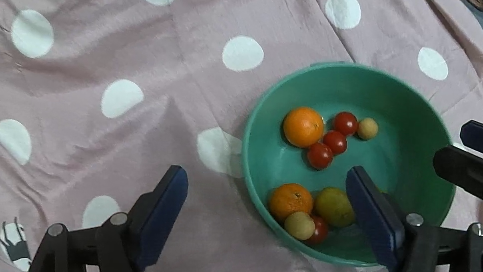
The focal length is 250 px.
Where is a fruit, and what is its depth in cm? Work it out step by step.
Position in the image: (303, 126)
Edge pixels: (285, 138), (320, 115)
Apparent span = sqrt((320 - 285)**2 + (138 - 115)**2) = 42 px
Physical span ~ 4.6 cm
Distance from the camera = focal length * physical span / apparent span = 250 * 4.6 / 42 = 27.4 cm
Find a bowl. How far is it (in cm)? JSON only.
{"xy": [421, 103], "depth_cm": 23.1}
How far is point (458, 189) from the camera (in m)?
0.248
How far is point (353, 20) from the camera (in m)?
0.396
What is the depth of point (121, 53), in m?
0.301
